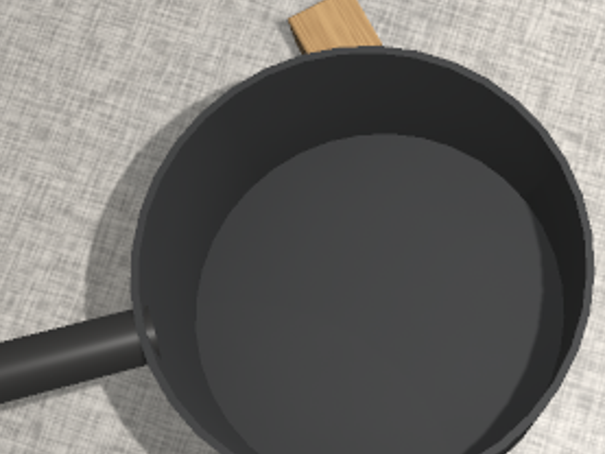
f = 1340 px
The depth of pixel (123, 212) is 61.1 centimetres.
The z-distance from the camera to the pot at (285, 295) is 58.8 centimetres.
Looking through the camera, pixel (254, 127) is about 55.3 centimetres away.
